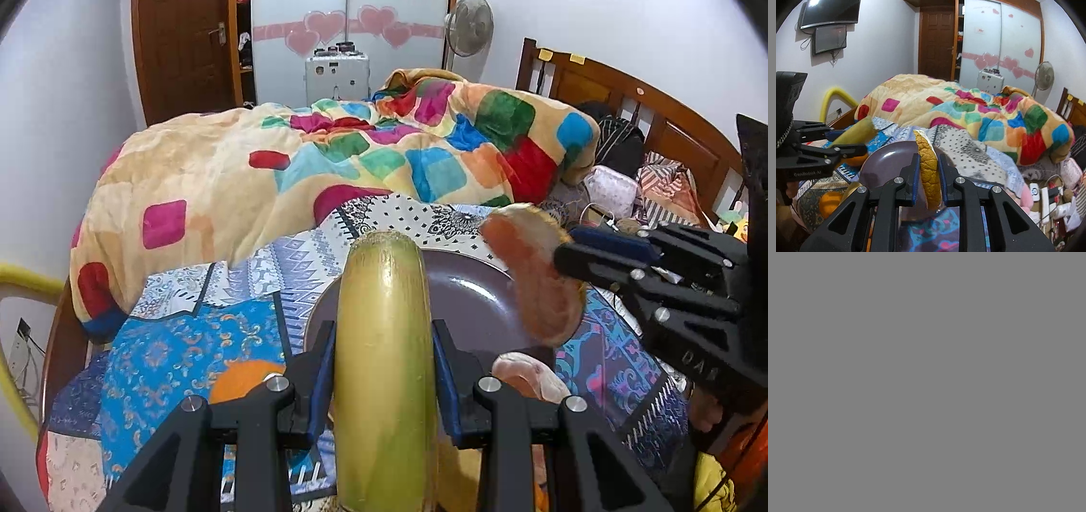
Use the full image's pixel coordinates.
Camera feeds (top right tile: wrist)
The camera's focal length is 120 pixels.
- With the spot at pixel (861,41) as zero, what's the depth of the spot at pixel (935,39)? Answer in centimeters.
- approximately 101.3 centimeters
- With the orange fruit wedge located at (929,174) as zero, what's the depth of the spot at pixel (944,31)? Answer in centimeters.
- approximately 177.5 centimeters
- With the spot at pixel (870,187) as zero, what's the depth of the spot at pixel (928,85)? Answer in centimeters.
- approximately 63.7 centimeters
